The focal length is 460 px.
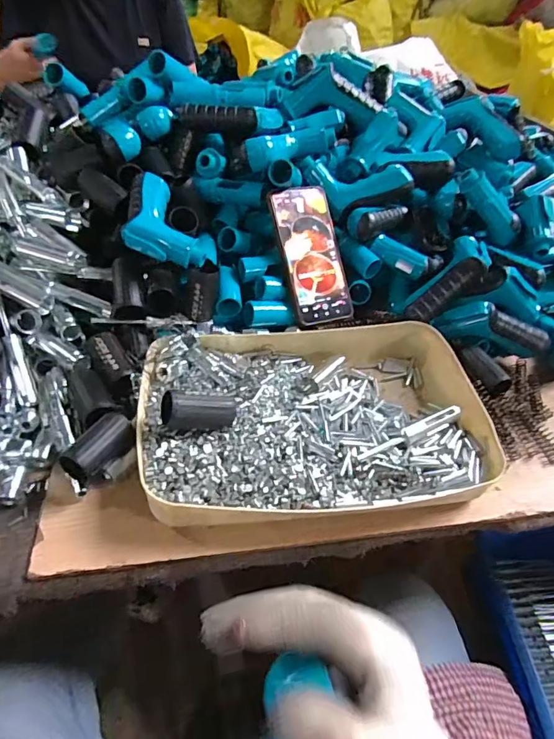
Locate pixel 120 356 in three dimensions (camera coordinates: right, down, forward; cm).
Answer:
(-16.2, -1.3, 47.7)

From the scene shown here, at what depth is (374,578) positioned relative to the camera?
569 millimetres

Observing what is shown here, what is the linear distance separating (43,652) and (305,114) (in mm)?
700

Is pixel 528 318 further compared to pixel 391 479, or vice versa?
pixel 528 318

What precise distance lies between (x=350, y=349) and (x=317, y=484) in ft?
0.697

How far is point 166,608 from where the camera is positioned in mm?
868

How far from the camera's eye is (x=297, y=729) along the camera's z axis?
19.0 cm

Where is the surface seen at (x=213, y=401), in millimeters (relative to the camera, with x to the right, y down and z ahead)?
(-57, 29, 415)

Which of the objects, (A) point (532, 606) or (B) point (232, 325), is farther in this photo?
(A) point (532, 606)

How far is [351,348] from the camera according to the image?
560 mm

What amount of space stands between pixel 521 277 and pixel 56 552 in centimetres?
56.7

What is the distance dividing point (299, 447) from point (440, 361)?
0.691ft

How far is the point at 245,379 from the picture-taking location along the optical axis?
0.513m

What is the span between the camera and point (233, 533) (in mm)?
400

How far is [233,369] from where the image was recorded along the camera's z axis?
51.4 cm

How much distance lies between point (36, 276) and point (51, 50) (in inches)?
26.19

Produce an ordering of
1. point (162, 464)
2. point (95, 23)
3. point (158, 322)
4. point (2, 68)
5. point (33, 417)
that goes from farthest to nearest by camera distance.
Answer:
point (95, 23) > point (2, 68) > point (158, 322) > point (33, 417) > point (162, 464)

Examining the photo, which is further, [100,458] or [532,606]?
[532,606]

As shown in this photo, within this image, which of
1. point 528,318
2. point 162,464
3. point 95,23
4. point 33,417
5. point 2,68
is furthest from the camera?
point 95,23

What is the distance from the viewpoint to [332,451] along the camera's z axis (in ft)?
1.403

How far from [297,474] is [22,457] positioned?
0.247 metres

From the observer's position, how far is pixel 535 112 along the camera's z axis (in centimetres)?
115.4

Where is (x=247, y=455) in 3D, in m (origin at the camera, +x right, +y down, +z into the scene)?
(-0.027, 0.078, 0.418)
